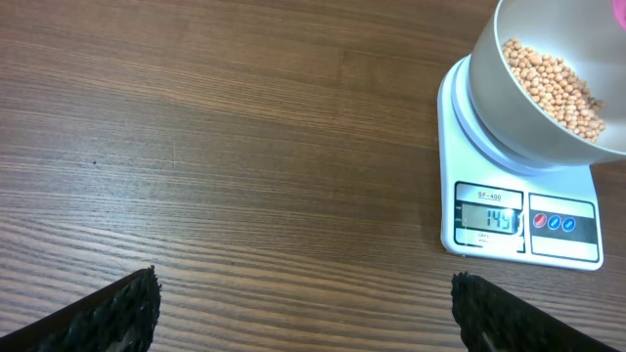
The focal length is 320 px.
Question: Please estimate how far the bowl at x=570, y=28 lies ahead of the gripper tips along its pointing axis.
A) 7 centimeters
B) 26 centimeters
C) 13 centimeters
Answer: B

Question: In this wrist-cam shot, is the bowl on the left or the right side of the fingers?
A) right
B) left
Answer: A

Question: Robot, how far up or down in your own frame do you need to shift to line up with the bowl?
A) up by 7 centimeters
B) down by 7 centimeters
Answer: A

Question: If I wanted my jaws lined up with the scale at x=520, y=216, how far would I slide sideways?
A) left by 18 centimeters
B) right by 18 centimeters
Answer: B

Question: Tool tip moves 34 centimeters along its heading. Still short of the scale afterwards?
A) Yes
B) No
Answer: B

